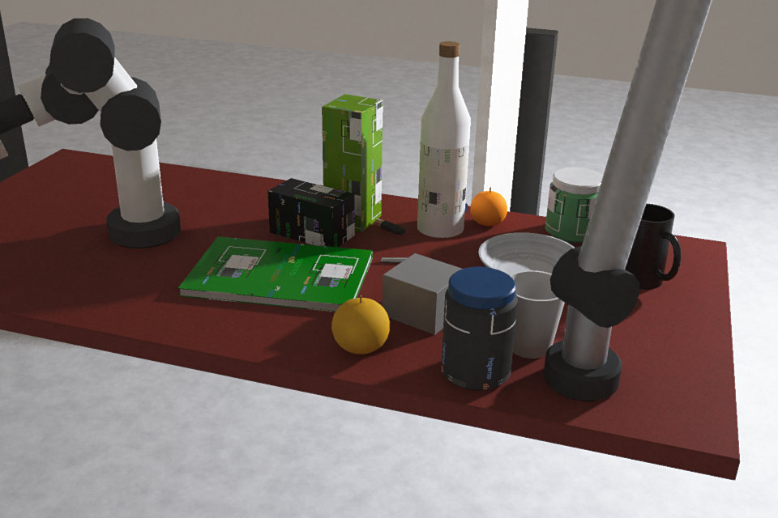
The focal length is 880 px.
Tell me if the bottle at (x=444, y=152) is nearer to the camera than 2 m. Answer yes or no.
yes
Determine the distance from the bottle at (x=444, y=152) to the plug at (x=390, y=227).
0.16 m
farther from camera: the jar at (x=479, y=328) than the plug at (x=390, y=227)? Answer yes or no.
no
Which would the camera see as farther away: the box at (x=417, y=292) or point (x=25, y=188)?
point (x=25, y=188)
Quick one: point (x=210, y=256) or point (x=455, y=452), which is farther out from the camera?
point (x=455, y=452)
